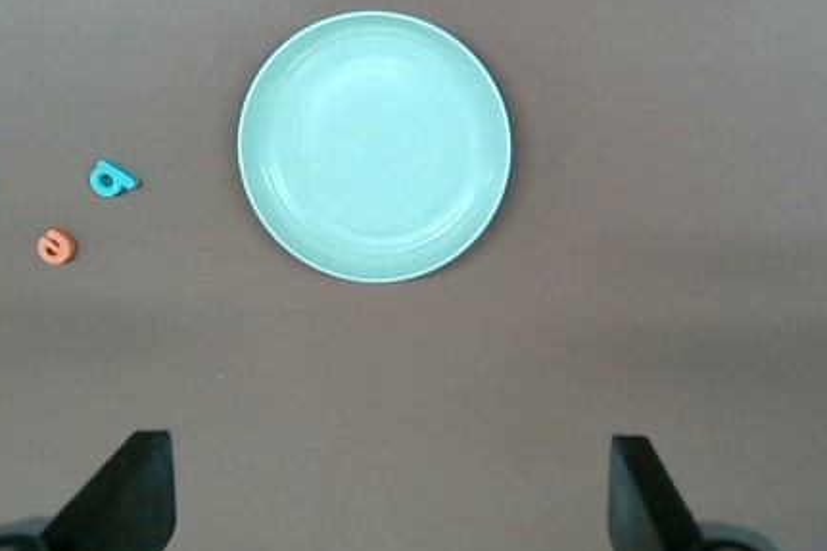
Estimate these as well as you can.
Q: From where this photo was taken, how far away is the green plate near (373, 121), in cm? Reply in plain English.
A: The depth of the green plate near (373, 121) is 55.8 centimetres.
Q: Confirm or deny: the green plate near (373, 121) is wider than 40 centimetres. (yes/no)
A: no
